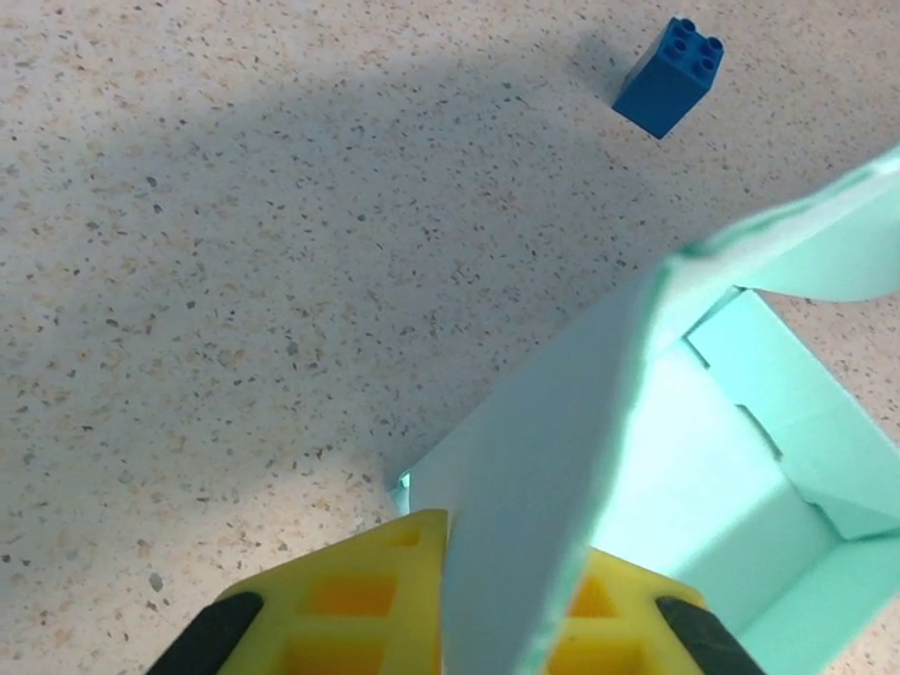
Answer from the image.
camera-to-small dark blue plastic brick distance: 25.9 centimetres
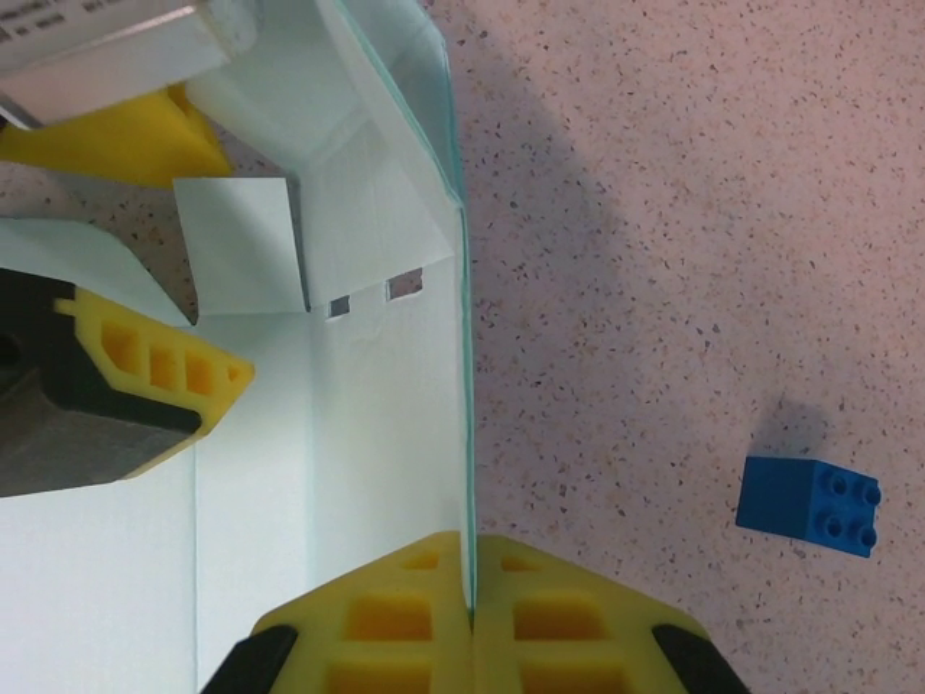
camera-to-small dark blue block distance: 21.6 centimetres
